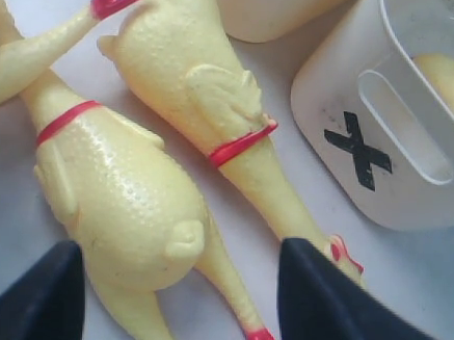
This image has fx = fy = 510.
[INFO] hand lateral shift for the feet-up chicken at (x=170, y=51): Left: 0.4 cm.
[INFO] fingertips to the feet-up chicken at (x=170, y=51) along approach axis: 22.4 cm.
